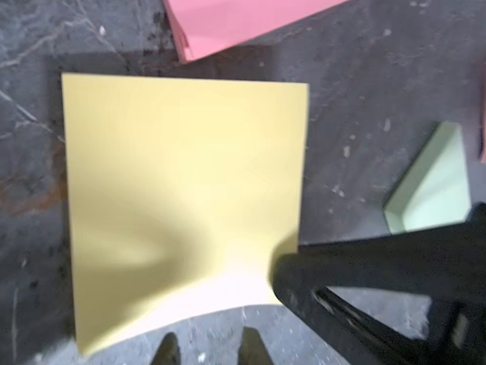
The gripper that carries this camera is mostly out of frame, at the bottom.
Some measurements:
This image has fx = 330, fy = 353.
**Question:** how far to strafe and how far to raise or lower to aim at the thin yellow page at pixel column 186, row 152
**Answer:** 0.7 centimeters to the left, 4.8 centimeters up

**Question:** Going 1 centimeter along the direction the fingers point: short of the thin yellow page at pixel column 186, row 152 still? Return a boolean.
**Answer:** true

